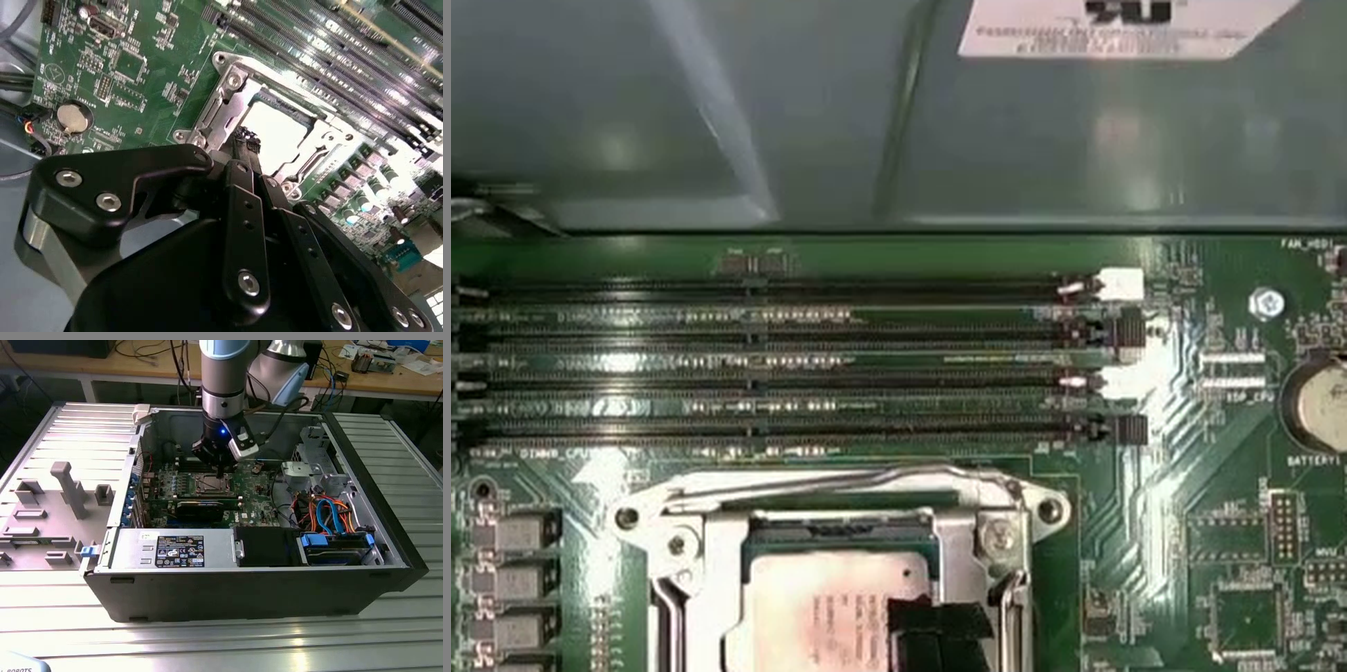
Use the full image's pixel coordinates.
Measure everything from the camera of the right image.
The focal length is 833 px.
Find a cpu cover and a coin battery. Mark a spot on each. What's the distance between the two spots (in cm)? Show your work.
Cpu cover: at (687, 608), depth: about 17.7 cm
Coin battery: at (1328, 410), depth: about 18.6 cm
Offset across the image: about 14.8 cm
Depth offset = 18.6 - 17.7 = 0.9 cm
Total distance = sqrt(offset across the image^2 + depth offset^2) = sqrt(14.8^2 + 0.9^2) = 14.8 cm
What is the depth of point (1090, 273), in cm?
18.5
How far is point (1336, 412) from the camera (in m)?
0.19
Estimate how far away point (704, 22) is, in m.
0.08
